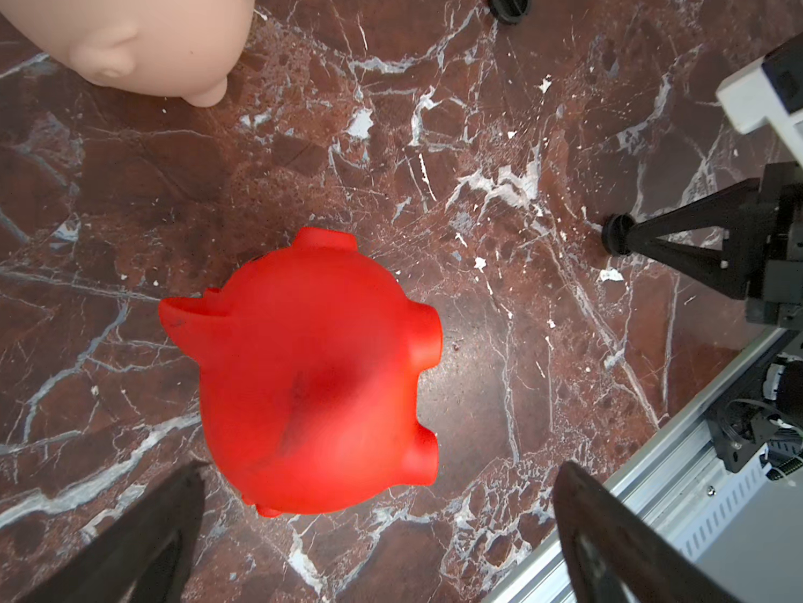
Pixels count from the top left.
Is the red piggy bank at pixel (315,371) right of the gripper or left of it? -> Left
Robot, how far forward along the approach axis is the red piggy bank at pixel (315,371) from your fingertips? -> 4.0 cm
